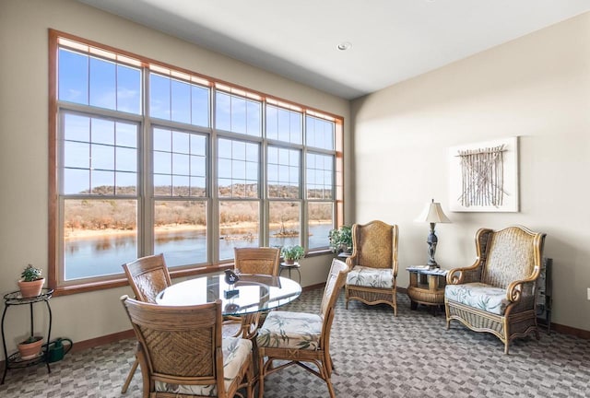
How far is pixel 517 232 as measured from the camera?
344 cm

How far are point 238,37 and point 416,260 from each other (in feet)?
13.3

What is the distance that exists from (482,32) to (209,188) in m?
3.83

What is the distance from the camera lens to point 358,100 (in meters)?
5.70

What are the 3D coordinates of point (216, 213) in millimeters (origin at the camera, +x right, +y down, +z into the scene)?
(-1048, 190, 4035)

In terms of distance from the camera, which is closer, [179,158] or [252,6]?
[252,6]

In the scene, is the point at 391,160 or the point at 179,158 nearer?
the point at 179,158

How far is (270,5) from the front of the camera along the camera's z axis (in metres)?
3.09

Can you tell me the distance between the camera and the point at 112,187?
3.30 m

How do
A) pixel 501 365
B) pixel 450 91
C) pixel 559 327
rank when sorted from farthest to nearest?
pixel 450 91 → pixel 559 327 → pixel 501 365

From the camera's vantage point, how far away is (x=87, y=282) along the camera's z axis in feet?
10.2

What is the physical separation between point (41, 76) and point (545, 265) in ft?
18.1

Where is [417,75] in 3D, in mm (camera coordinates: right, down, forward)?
(1898, -1927, 4715)

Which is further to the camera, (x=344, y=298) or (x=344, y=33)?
(x=344, y=298)

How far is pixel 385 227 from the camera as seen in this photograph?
4605 mm

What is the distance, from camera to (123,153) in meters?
3.38

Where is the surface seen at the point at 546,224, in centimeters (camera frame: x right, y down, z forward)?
(289, 29, 349)

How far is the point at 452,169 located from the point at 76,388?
15.7ft

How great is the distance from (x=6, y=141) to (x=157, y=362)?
98.9 inches

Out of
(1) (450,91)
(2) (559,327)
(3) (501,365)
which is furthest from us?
(1) (450,91)

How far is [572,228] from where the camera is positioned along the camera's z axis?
3303 mm

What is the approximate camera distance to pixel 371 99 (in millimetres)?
5453

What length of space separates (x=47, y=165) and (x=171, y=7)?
1.97m
